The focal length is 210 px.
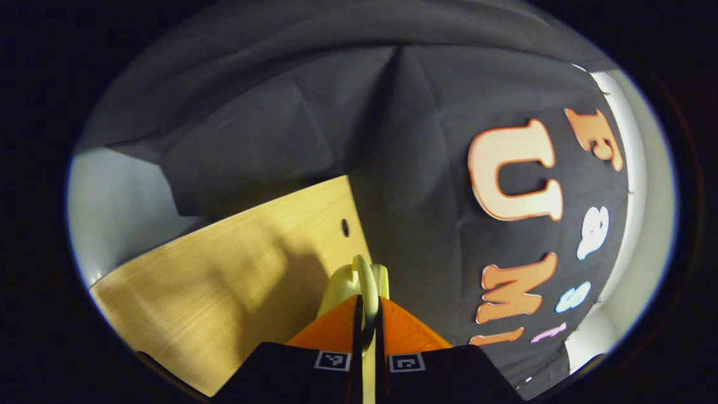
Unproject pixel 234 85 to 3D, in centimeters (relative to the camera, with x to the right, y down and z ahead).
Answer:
(-35.0, -36.9, 38.6)

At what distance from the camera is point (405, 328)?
0.285 feet

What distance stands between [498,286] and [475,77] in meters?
0.75

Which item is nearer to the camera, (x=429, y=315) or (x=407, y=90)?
(x=407, y=90)

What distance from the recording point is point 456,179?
1.579ft

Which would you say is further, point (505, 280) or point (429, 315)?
point (429, 315)

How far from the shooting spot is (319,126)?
523 millimetres

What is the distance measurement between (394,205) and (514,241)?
41.3 cm

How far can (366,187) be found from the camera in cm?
59.0

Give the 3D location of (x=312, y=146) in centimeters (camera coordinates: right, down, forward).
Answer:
(-13.7, -18.4, 55.3)

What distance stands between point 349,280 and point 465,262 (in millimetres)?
529

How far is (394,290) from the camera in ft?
2.34

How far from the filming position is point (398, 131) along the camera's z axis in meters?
0.49

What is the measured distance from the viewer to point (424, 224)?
0.57m

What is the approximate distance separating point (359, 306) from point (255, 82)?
1.992 feet

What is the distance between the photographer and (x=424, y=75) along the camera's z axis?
39.5cm

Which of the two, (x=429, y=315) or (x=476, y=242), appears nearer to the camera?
(x=476, y=242)

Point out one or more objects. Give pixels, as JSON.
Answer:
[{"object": "table", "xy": [231, 276]}]
